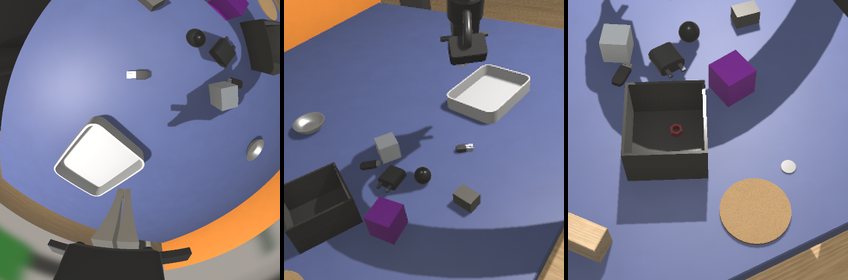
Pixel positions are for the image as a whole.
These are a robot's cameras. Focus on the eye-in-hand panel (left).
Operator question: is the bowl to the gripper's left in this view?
Nope.
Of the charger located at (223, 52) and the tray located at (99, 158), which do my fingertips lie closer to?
The tray.
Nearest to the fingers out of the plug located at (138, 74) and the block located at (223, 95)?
The plug.
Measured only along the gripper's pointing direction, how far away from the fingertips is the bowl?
0.162 m.
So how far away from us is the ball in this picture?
0.137 m.
